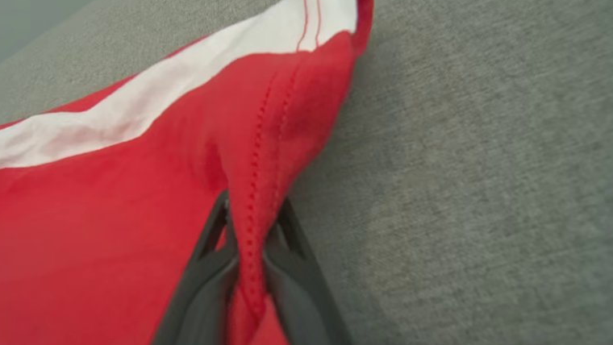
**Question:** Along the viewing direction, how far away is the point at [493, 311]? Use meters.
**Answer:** 0.099m

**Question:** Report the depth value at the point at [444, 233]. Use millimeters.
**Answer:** 109mm

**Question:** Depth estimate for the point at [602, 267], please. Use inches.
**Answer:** 3.8in

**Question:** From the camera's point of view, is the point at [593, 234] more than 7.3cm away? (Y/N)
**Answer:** Y

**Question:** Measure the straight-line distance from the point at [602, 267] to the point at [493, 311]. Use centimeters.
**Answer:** 2.5cm

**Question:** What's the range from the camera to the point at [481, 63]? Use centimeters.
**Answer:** 12.8cm

